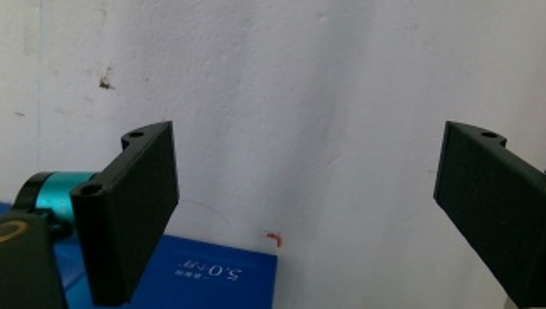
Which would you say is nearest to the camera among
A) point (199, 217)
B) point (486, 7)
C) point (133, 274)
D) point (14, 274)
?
point (14, 274)

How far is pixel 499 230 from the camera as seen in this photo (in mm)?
81

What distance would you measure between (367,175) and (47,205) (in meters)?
0.170

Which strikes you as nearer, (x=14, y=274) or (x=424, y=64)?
(x=14, y=274)

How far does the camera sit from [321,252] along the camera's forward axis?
0.741ft

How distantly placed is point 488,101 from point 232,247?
0.170 metres

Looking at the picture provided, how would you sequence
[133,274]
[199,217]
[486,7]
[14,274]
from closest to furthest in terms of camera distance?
[14,274] → [133,274] → [486,7] → [199,217]

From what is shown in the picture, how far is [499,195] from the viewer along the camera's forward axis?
81mm

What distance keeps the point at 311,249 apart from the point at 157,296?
94 millimetres

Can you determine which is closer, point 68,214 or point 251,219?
point 68,214

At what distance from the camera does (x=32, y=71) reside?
212 mm

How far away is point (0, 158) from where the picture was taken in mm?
226

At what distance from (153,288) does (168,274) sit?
1.2cm

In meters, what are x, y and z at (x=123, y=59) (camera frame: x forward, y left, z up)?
(0.206, 0.085, 0.054)

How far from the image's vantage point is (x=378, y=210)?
21.7cm

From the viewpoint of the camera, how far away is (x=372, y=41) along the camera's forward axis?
19.5 cm

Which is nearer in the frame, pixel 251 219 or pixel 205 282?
pixel 205 282

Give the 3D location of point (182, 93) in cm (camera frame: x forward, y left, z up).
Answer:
(20.9, 5.2, 3.5)

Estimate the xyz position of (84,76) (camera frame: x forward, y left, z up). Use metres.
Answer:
(0.210, 0.109, 0.046)

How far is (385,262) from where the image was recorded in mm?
225

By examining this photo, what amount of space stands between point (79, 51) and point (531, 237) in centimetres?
22.4

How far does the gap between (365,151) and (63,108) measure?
0.590ft

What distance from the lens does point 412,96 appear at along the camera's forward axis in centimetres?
20.1
